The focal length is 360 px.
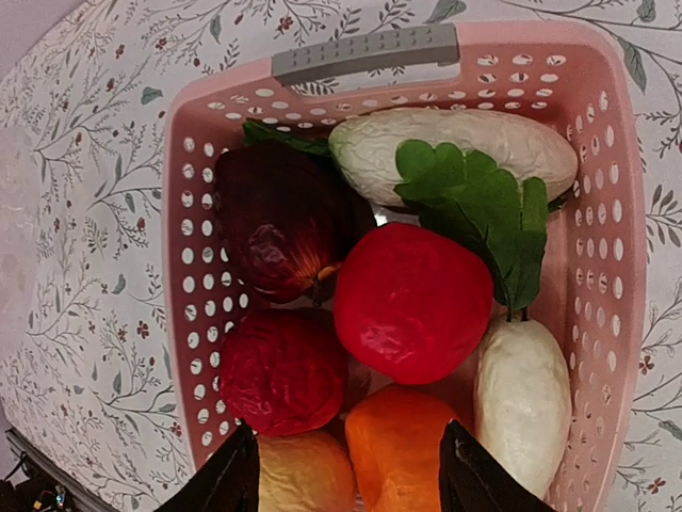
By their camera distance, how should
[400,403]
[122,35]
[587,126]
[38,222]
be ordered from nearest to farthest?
[587,126] < [400,403] < [122,35] < [38,222]

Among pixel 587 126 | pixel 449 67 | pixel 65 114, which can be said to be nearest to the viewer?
pixel 587 126

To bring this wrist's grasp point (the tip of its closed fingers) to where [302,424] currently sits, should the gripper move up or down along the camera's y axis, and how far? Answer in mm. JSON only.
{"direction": "down", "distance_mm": 34}

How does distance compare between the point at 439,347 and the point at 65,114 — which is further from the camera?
the point at 65,114

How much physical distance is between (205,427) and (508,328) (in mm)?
169

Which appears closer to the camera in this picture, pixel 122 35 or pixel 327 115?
pixel 327 115

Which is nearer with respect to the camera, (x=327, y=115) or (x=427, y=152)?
(x=427, y=152)

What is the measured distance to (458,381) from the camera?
197 millimetres

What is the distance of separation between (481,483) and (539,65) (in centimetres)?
14.9

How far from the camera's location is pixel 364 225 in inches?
7.54

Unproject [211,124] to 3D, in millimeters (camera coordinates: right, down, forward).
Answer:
(-72, -71, 183)

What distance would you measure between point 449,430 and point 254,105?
0.542ft

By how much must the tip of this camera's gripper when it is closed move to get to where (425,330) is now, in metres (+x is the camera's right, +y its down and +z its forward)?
(0.031, -0.023, 0.044)

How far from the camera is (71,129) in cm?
32.7

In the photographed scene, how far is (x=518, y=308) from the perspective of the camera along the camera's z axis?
0.523 ft

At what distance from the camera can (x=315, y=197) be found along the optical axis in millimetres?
168

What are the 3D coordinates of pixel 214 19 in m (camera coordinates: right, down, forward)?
(-0.110, -0.200, 0.254)

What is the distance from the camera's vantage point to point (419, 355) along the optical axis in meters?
0.140

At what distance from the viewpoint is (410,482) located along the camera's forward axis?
0.457ft

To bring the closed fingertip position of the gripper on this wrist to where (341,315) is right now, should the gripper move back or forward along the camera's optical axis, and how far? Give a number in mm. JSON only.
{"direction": "forward", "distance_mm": 60}

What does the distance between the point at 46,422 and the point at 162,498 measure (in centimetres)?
27.9

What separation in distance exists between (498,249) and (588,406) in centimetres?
8.8

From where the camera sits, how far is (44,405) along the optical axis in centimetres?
38.5

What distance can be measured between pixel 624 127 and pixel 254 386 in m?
0.192

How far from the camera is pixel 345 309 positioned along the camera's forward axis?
151mm

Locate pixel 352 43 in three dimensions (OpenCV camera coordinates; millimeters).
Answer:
(4, -85, 130)

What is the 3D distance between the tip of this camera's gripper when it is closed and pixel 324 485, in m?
0.100
